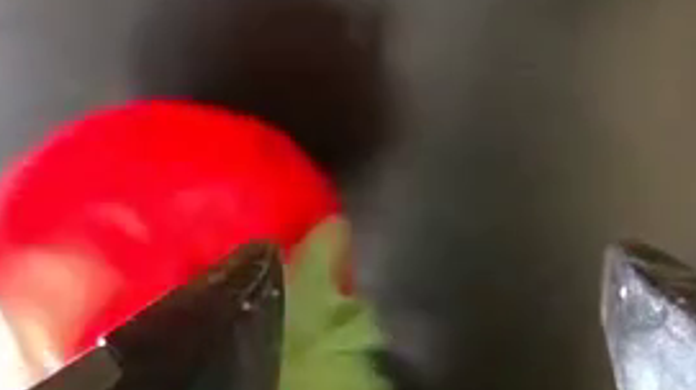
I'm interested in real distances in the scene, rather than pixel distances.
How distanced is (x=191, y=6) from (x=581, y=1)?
0.214ft

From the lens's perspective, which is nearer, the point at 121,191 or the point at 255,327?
the point at 255,327

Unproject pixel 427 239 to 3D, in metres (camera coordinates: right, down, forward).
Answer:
(0.016, 0.009, 0.166)

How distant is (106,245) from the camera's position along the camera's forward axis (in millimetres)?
123

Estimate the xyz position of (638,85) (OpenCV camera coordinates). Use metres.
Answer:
(0.049, -0.018, 0.138)

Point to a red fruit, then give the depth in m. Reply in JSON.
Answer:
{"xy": [129, 247], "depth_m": 0.122}

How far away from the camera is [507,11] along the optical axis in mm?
133

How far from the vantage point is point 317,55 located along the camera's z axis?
0.471 ft

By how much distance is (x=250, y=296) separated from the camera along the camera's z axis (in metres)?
0.086

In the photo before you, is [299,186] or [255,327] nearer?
[255,327]

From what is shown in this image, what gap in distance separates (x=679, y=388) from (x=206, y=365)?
47mm

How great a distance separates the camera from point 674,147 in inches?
5.67

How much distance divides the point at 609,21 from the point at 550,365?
0.082 m

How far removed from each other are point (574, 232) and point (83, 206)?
89 mm

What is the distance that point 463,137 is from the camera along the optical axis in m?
0.149

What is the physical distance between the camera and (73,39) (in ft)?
0.492

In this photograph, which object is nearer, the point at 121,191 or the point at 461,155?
the point at 121,191

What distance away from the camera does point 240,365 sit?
0.081 meters
